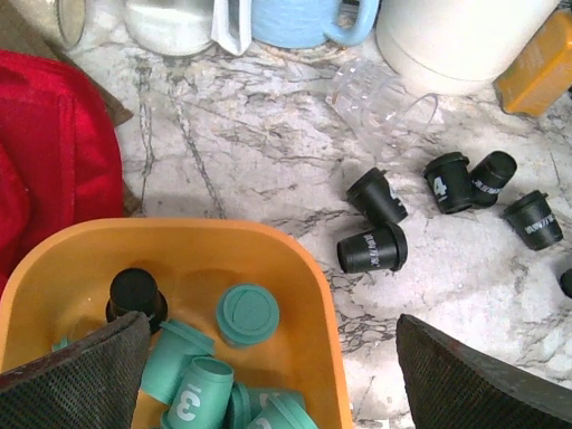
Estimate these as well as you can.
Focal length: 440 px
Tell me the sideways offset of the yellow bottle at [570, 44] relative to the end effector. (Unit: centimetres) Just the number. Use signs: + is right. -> 24.8
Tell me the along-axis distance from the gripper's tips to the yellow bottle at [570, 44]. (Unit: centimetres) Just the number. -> 28.8
